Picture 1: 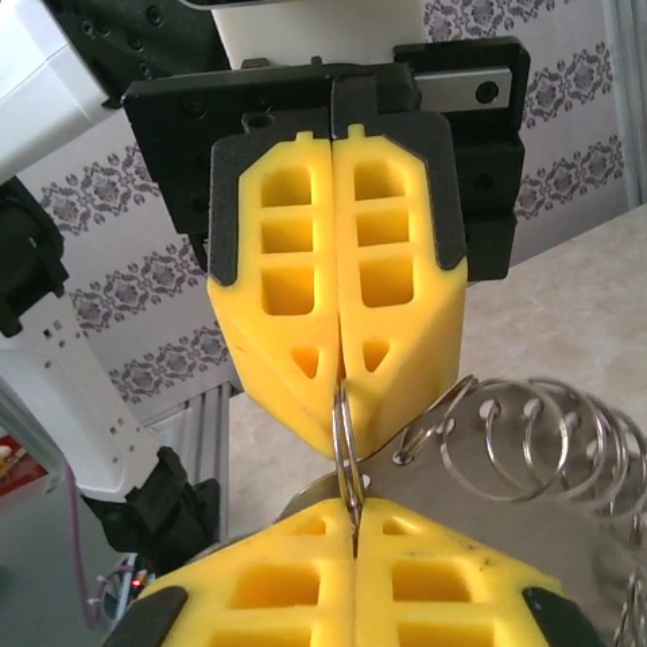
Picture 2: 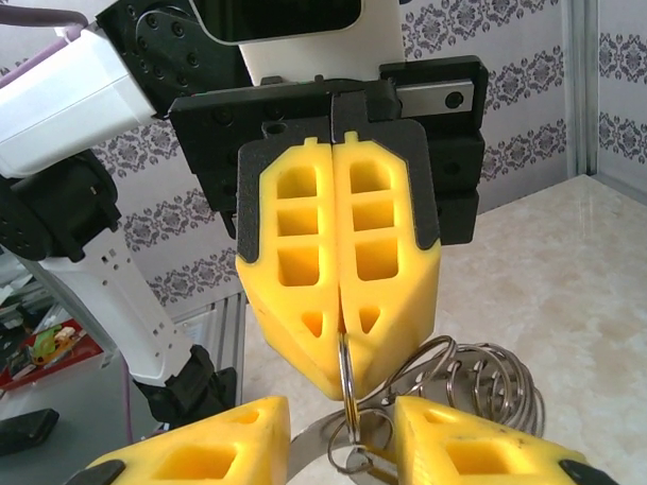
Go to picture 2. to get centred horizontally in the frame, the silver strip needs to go left.
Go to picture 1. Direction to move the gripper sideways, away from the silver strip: left.
